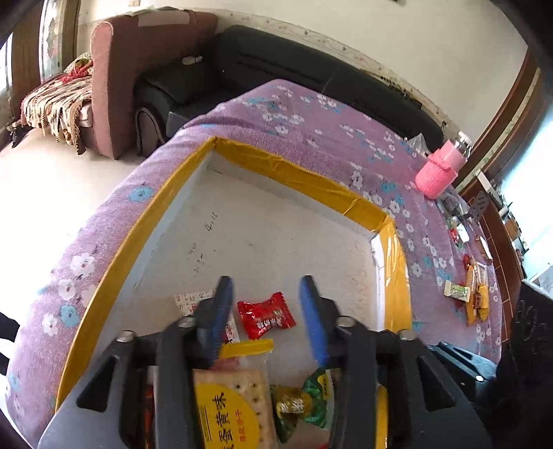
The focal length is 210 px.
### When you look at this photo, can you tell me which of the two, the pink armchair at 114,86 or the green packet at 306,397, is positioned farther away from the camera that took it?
The pink armchair

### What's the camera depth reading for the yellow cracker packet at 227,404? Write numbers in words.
Nine centimetres

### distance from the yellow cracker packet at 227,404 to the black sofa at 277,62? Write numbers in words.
One hundred fifty-three centimetres

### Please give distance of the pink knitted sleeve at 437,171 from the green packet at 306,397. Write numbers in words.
Fifty centimetres

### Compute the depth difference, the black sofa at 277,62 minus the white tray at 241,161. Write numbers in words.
Eighty-seven centimetres

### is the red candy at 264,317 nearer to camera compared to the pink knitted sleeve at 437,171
Yes

